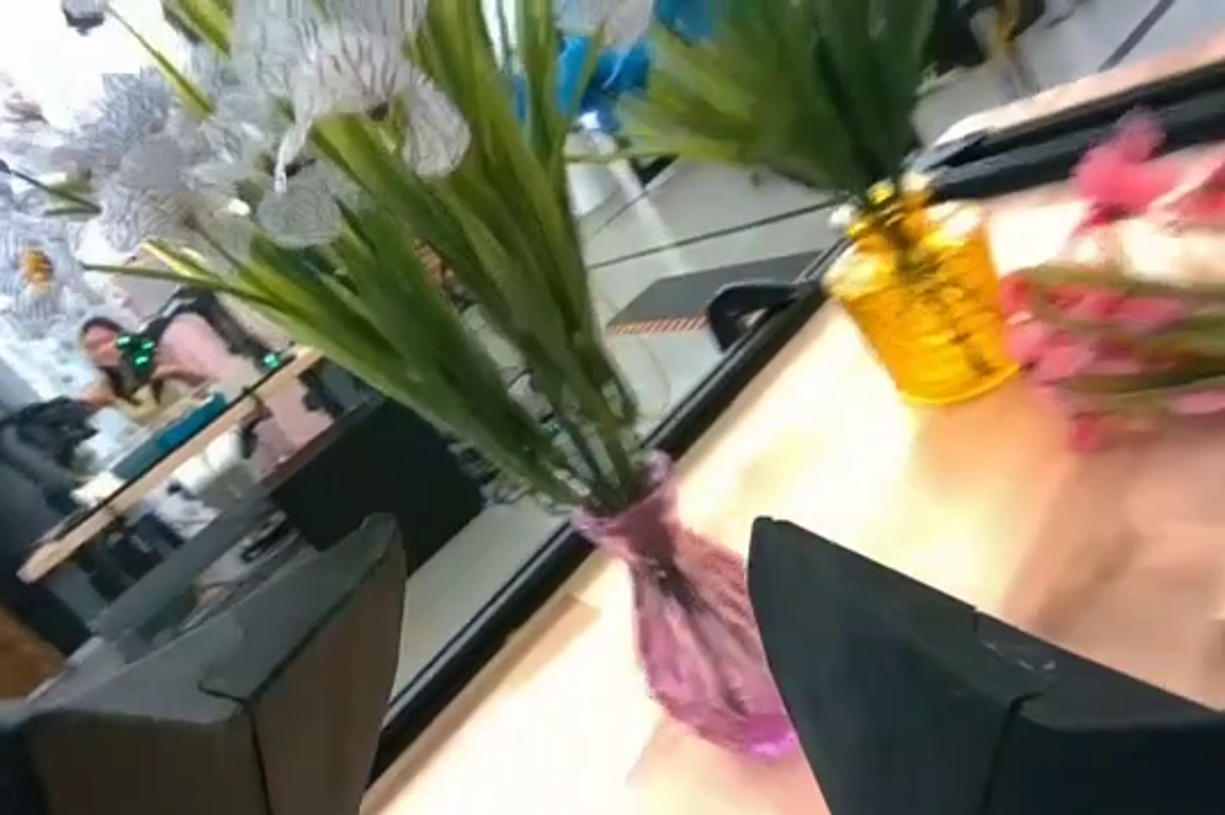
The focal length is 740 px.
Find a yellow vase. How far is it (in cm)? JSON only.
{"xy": [914, 287], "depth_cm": 33.6}
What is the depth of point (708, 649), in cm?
24.5
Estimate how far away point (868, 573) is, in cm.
8.4
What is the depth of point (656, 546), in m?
0.242
